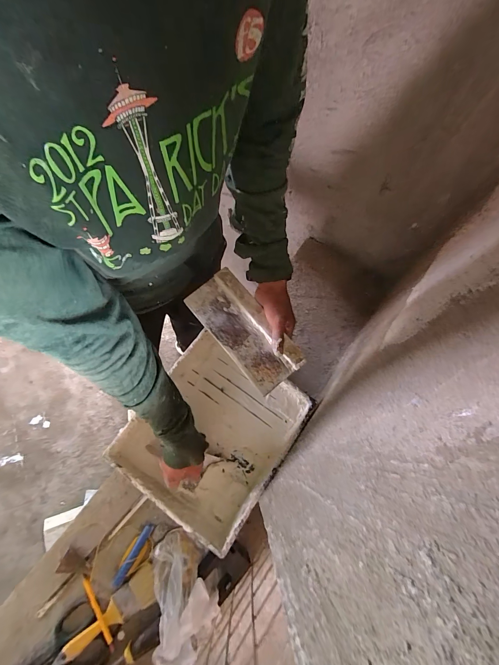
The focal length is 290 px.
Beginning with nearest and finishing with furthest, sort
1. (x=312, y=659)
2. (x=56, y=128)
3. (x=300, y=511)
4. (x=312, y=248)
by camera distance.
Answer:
(x=312, y=659)
(x=56, y=128)
(x=300, y=511)
(x=312, y=248)

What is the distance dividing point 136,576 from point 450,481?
0.627 m

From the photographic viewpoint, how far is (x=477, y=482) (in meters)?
0.126

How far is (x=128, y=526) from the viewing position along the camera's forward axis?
1.874 ft

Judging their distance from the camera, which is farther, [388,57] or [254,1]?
[388,57]

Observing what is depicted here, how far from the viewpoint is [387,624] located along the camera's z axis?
119mm

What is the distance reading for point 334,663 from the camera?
0.427ft

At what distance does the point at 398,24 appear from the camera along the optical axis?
0.375 meters

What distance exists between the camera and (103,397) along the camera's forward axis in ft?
4.351

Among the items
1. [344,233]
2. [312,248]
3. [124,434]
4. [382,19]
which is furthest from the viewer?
[312,248]

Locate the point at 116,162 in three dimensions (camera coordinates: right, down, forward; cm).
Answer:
(-10.8, -13.8, 23.4)

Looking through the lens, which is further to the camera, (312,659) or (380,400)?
(380,400)

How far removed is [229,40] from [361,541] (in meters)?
0.376

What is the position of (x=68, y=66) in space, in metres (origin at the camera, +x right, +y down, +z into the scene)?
(-0.103, -0.152, 0.164)

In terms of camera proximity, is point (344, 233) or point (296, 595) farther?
point (344, 233)

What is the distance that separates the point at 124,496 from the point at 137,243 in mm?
521

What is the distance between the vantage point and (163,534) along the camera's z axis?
0.567 meters

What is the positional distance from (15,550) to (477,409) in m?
1.666

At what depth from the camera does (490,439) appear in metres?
0.136

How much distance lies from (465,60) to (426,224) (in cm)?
24.5

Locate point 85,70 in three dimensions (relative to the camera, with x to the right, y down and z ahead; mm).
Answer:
(-98, -156, 172)

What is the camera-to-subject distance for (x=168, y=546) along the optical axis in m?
0.545

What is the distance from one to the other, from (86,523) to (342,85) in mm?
918
